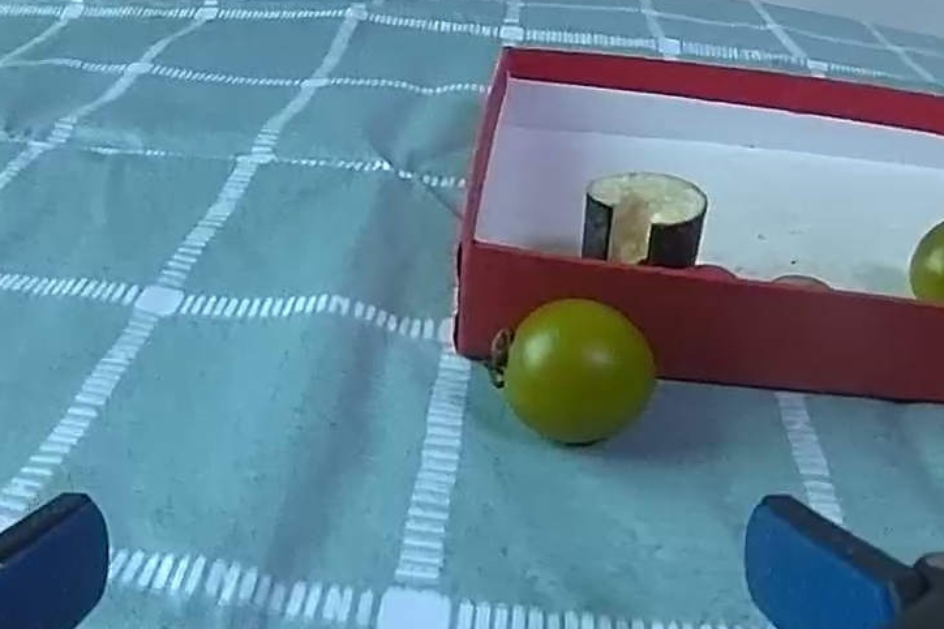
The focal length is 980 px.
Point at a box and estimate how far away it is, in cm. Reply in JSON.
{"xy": [875, 356], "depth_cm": 23.9}
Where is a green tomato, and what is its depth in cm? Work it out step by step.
Pixel: (576, 369)
Edges: (532, 312), (621, 431)
Apparent span = √((621 − 532)² + (431 − 312)²) = 149 px
Real span ≈ 3.5 cm
Depth = focal length × real span ÷ apparent span = 980 × 3.5 ÷ 149 = 23.0 cm
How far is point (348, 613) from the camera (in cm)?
17.7
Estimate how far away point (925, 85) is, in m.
0.53
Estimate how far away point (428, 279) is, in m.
0.29
